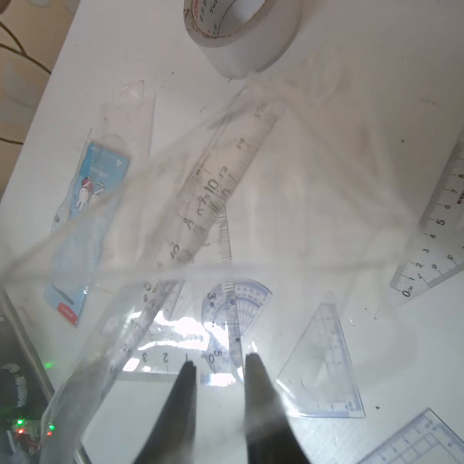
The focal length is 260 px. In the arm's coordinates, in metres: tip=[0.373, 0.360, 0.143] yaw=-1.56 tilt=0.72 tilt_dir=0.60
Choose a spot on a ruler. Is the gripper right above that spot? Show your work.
Ruler: at (215, 180)
Where the gripper would land: (287, 312)
Error right in the picture ≈ -0.066 m
Error up in the picture ≈ 0.112 m
Picture right, in the arm's axes = (cos(yaw), sin(yaw)) = (cos(-1.56), sin(-1.56)) = (0.011, -1.000)
Picture up, in the arm's axes = (-sin(yaw), cos(yaw)) = (1.000, 0.011)
Move = error right * picture right + error up * picture up = -0.066 * (0.011, -1.000) + 0.112 * (1.000, 0.011) = (0.111, 0.067) m
Target = tip + move = (0.373, 0.360) + (0.111, 0.067) = (0.484, 0.427) m
Length of the move = sqrt(0.111^2 + 0.067^2) = 0.130 m
Lined up (within 0.02 m)? 0.130 >= 0.02, so no
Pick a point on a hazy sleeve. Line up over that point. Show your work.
Hazy sleeve: at (319, 169)
Where the gripper would land: (287, 312)
Error right in the picture ≈ 0.029 m
Error up in the picture ≈ 0.109 m
Picture right, in the arm's axes = (cos(yaw), sin(yaw)) = (cos(-1.56), sin(-1.56)) = (0.011, -1.000)
Picture up, in the arm's axes = (-sin(yaw), cos(yaw)) = (1.000, 0.011)
Move = error right * picture right + error up * picture up = 0.029 * (0.011, -1.000) + 0.109 * (1.000, 0.011) = (0.109, -0.028) m
Target = tip + move = (0.373, 0.360) + (0.109, -0.028) = (0.482, 0.332) m
Length of the move = sqrt(0.109^2 + (-0.028)^2) = 0.113 m
Lined up before moving (within 0.02 m)? 0.113 >= 0.02, so no
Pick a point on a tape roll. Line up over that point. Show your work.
Tape roll: at (239, 35)
Where the gripper would land: (287, 312)
Error right in the picture ≈ -0.022 m
Error up in the picture ≈ 0.204 m
Picture right, in the arm's axes = (cos(yaw), sin(yaw)) = (cos(-1.56), sin(-1.56)) = (0.011, -1.000)
Picture up, in the arm's axes = (-sin(yaw), cos(yaw)) = (1.000, 0.011)
Move = error right * picture right + error up * picture up = -0.022 * (0.011, -1.000) + 0.204 * (1.000, 0.011) = (0.204, 0.024) m
Target = tip + move = (0.373, 0.360) + (0.204, 0.024) = (0.577, 0.384) m
Length of the move = sqrt(0.204^2 + 0.024^2) = 0.205 m
Lined up before moving (within 0.02 m)? 0.205 >= 0.02, so no
